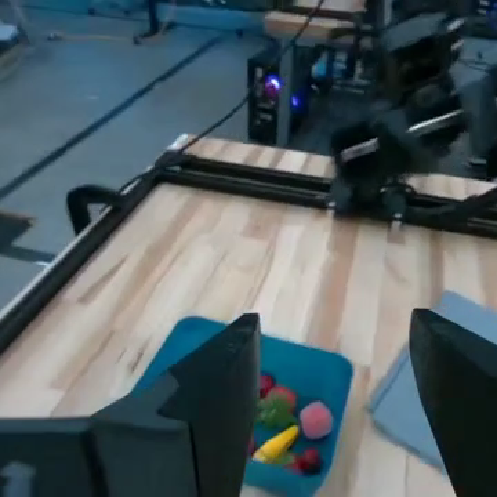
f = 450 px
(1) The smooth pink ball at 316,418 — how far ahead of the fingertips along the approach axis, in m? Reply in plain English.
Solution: Something like 0.251 m.
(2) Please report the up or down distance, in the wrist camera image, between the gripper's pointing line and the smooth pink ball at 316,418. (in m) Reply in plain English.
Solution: 0.239 m down.
